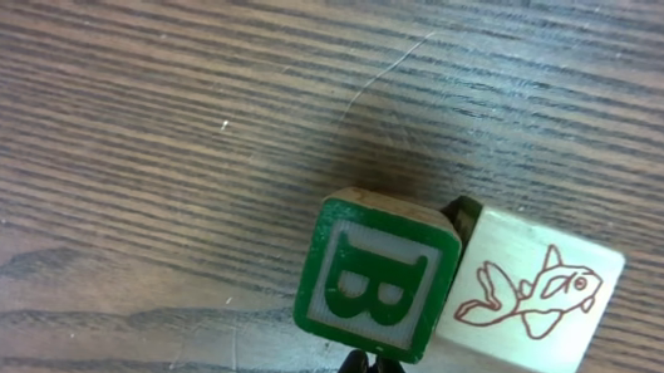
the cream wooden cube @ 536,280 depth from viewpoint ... 0.08 m
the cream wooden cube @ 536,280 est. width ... 0.03 m
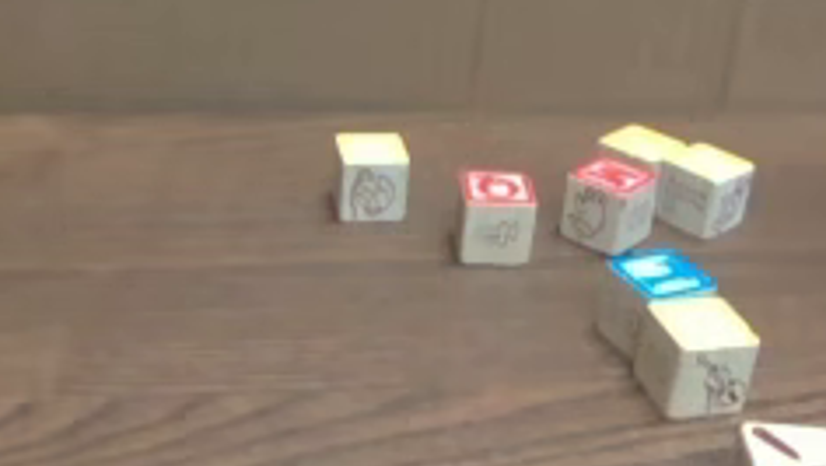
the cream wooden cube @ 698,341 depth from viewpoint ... 0.39 m
